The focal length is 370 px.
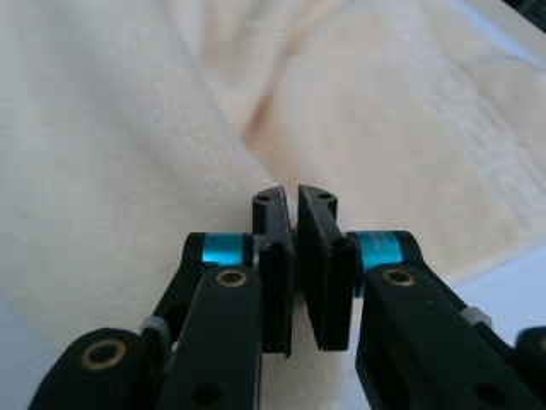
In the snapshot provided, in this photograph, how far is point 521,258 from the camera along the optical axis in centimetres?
22.8

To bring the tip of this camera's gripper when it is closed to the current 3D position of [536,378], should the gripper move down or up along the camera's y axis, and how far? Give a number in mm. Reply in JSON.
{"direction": "down", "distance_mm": 18}

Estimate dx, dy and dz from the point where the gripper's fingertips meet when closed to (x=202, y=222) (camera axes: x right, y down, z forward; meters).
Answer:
(-0.033, 0.001, 0.046)

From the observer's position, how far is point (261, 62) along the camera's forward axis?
0.867 feet

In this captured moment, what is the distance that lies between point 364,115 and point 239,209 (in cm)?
14.6

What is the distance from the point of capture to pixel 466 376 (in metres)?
0.050

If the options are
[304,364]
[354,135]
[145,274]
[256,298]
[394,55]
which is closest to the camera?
[256,298]

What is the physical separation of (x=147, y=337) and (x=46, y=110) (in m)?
0.149

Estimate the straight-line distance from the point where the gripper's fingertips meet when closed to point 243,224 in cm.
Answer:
4.9

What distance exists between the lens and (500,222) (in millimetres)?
238

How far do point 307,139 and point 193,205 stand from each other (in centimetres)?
11.3

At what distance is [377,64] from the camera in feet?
0.969

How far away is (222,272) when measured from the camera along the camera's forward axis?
7.4cm

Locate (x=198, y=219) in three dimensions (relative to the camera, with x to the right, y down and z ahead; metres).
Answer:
(-0.032, 0.006, 0.159)

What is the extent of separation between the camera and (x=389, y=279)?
72mm

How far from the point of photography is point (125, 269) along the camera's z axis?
0.148 meters

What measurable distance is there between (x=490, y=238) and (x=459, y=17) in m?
0.223

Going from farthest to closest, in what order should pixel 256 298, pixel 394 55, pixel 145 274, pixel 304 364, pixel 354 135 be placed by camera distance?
1. pixel 394 55
2. pixel 354 135
3. pixel 145 274
4. pixel 304 364
5. pixel 256 298

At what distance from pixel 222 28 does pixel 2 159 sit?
0.586 ft

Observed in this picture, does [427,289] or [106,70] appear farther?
[106,70]

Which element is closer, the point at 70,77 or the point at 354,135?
the point at 70,77

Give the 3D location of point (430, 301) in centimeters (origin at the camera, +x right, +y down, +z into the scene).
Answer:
(2.7, 1.7, 6.6)

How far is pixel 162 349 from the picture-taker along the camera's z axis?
0.208 feet

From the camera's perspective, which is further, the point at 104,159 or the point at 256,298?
the point at 104,159

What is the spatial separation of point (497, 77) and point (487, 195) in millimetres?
123

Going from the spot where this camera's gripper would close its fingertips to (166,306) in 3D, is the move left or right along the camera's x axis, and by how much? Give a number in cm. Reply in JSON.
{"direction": "left", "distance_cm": 2.3}

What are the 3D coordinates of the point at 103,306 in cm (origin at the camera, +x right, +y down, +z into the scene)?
(-6.7, 4.0, 14.2)
